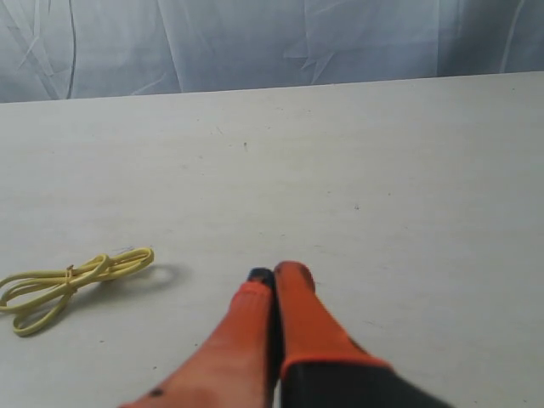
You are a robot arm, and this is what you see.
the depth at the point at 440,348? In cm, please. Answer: 28.1 cm
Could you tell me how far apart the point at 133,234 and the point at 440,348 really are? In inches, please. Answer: 11.0 in
